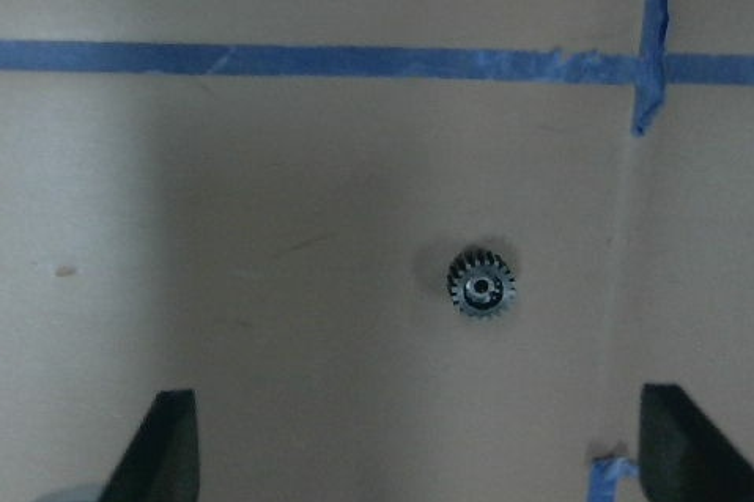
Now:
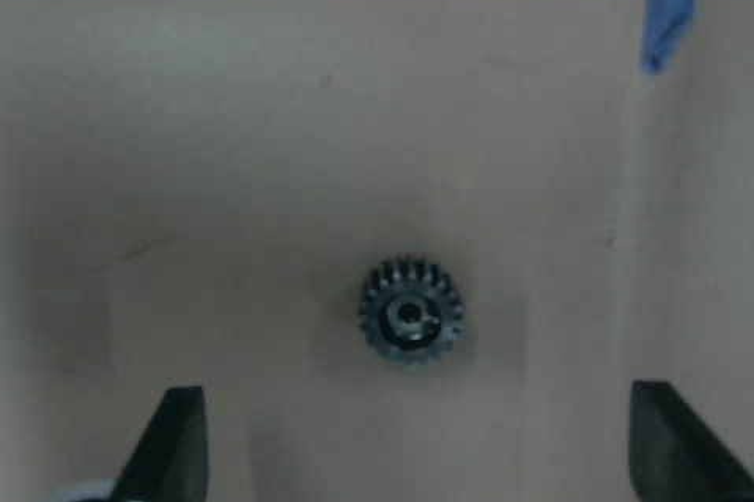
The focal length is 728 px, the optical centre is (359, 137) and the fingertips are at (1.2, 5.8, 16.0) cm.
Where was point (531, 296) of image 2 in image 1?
[557, 276]
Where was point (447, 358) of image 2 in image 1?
[504, 315]
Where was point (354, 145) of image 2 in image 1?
[449, 177]
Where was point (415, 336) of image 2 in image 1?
[485, 301]
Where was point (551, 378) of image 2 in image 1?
[567, 331]
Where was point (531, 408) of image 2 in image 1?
[552, 351]
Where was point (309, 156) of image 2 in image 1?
[419, 183]
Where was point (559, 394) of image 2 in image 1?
[571, 342]
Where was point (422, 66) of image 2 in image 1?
[494, 129]
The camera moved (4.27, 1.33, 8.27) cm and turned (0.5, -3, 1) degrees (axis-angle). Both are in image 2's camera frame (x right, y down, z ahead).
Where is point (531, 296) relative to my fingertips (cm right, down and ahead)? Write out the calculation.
Same point in image 1: (557, 276)
Lens distortion: small
With the camera's turn undone = (557, 276) rotated by (-0.5, 3, -1) degrees = (601, 281)
Shift in x = 601 - 531 = 70 px
Pixels from centre = 601 - 359 = 242 px
Depth = (focal length · move right - pixels from centre · move ahead) / shift = (728 · 4.27 - 242 · 8.27) / 70 = (3108.56 - 2001.34) / 70 = 1107.22 / 70 = 15.8 cm
Right of the camera = (x - centre x) · depth / focal length = (531 - 359) · 15.8 / 728 = 3.7 cm
Down from the camera = (y - centre y) · depth / focal length = (296 - 137) · 15.8 / 728 = 3.5 cm
Offset = (right, down, depth) - fingertips = (3.7, 3.5, 15.8) - (1.2, 5.8, 16.0) = (2.5, -2.3, -0.2) cm
Would closing now pinch that exact spot? no
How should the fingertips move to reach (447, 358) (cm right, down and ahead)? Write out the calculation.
Same point in image 1: (504, 315)
Lens distortion: small
With the camera's turn undone = (504, 315) rotated by (-0.5, 3, -1) degrees = (548, 321)
Shift in x = 548 - 447 = 101 px
Pixels from centre = 548 - 359 = 189 px
Depth = (focal length · move right - pixels from centre · move ahead) / shift = (728 · 4.27 - 189 · 8.27) / 101 = (3108.56 - 1563.03) / 101 = 1545.53 / 101 = 15.3 cm
Right of the camera = (x - centre x) · depth / focal length = (447 - 359) · 15.3 / 728 = 1.8 cm
Down from the camera = (y - centre y) · depth / focal length = (358 - 137) · 15.3 / 728 = 4.6 cm
Offset = (right, down, depth) - fingertips = (1.8, 4.6, 15.3) - (1.2, 5.8, 16.0) = (0.6, -1.2, -0.7) cm
Would closing now pinch that exact spot? maybe
